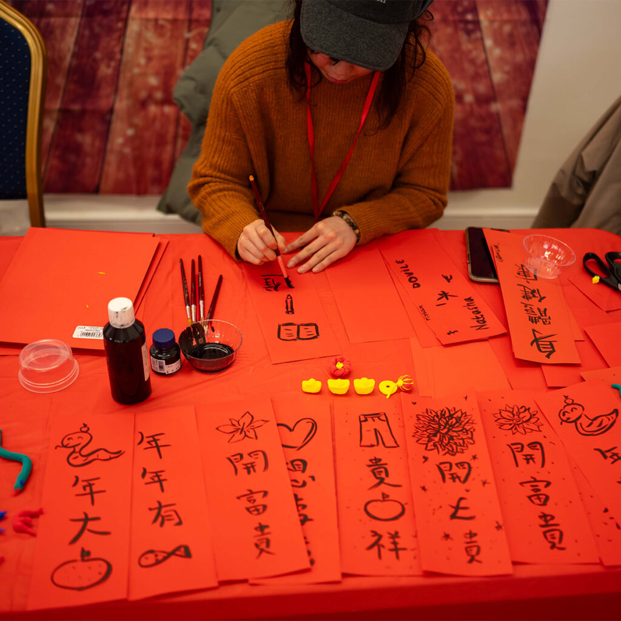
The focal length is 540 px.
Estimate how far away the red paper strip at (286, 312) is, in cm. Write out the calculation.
Edge pixels: (275, 263), (307, 359)
True size ~ 19.8 cm
Size in the image = sqrt((307 - 275)**2 + (359 - 263)**2) = 101 px
Depth = focal length * true size / size in the image = 540 * 19.8 / 101 = 105.9 cm
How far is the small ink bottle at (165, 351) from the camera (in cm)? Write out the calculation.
Edge pixels: (163, 328), (166, 375)
True size ~ 7.7 cm
Size in the image = sqrt((166 - 163)**2 + (375 - 328)**2) = 47 px
Depth = focal length * true size / size in the image = 540 * 7.7 / 47 = 88.5 cm
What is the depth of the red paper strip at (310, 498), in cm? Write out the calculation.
Edge pixels: (294, 395), (294, 584)
True size ~ 26.4 cm
Size in the image = 584 - 395 = 189 px
Depth = focal length * true size / size in the image = 540 * 26.4 / 189 = 75.4 cm
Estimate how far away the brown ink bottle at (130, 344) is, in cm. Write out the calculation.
Edge pixels: (119, 297), (134, 404)
True size ~ 15.7 cm
Size in the image = sqrt((134 - 119)**2 + (404 - 297)**2) = 108 px
Depth = focal length * true size / size in the image = 540 * 15.7 / 108 = 78.5 cm
